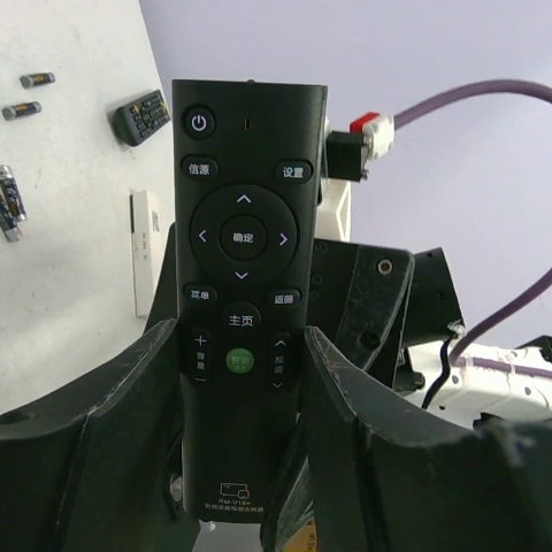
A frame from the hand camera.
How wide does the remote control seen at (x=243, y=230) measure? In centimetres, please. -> 4 cm
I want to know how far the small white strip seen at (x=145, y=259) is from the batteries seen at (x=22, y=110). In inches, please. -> 8 in
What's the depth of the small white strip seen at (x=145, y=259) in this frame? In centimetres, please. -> 51 cm
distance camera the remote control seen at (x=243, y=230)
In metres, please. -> 0.13 m
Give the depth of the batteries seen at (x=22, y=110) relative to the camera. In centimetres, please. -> 37 cm
